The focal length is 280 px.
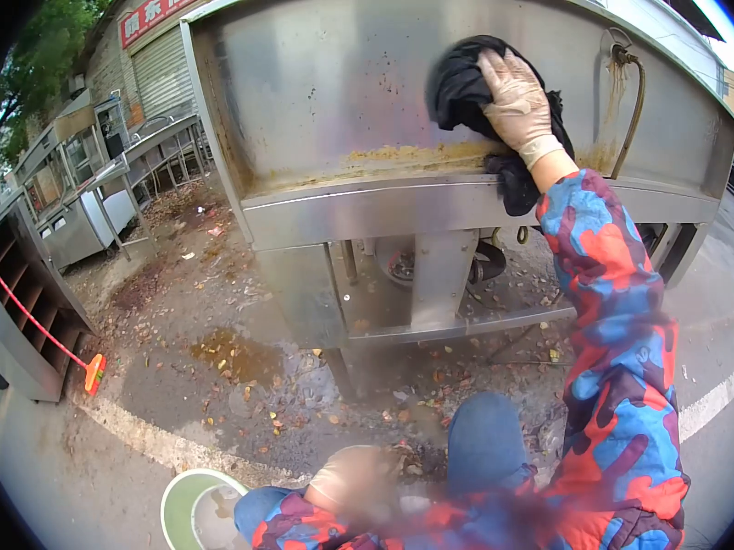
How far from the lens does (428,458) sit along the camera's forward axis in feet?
2.457

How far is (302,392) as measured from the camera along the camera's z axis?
3.205ft

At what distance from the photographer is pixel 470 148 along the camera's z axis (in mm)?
365

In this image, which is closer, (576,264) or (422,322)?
(576,264)

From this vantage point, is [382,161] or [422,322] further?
[422,322]

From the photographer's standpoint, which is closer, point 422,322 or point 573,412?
point 573,412

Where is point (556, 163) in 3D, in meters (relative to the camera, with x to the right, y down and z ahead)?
(0.224, -0.133, 0.259)

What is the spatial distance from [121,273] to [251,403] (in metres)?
1.930

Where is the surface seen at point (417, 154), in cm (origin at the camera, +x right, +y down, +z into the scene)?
(7.2, -17.5, 37.5)

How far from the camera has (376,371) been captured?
101.0 cm

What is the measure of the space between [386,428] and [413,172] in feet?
2.646

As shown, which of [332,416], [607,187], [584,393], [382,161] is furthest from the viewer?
[332,416]

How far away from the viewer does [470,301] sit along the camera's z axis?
1205mm

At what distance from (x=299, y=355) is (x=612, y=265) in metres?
1.095

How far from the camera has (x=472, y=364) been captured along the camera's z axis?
38.86 inches

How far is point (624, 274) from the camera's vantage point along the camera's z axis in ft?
0.622

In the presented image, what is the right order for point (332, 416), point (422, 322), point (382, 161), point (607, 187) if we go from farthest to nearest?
point (332, 416), point (422, 322), point (382, 161), point (607, 187)

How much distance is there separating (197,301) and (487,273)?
1.498 meters

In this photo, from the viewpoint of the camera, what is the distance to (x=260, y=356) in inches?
43.59

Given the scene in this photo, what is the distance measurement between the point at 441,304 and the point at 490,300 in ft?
2.517

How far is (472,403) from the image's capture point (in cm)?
51.4

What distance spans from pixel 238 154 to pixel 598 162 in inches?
24.42

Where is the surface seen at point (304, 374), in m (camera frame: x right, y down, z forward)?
(-0.246, 0.389, 1.029)
